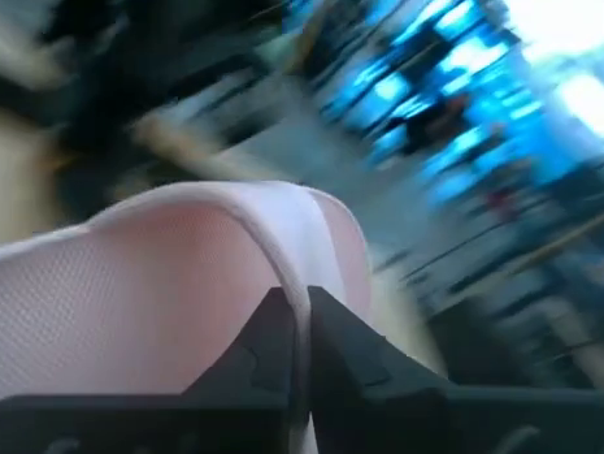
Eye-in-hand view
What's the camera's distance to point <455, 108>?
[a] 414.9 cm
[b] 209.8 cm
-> [a] 414.9 cm
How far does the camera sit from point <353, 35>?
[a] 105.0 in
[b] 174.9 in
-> [b] 174.9 in
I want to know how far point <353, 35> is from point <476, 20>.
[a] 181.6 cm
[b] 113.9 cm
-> [b] 113.9 cm
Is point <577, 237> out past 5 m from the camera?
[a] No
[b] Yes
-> [a] No
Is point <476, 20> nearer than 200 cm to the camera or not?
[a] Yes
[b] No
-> [b] No
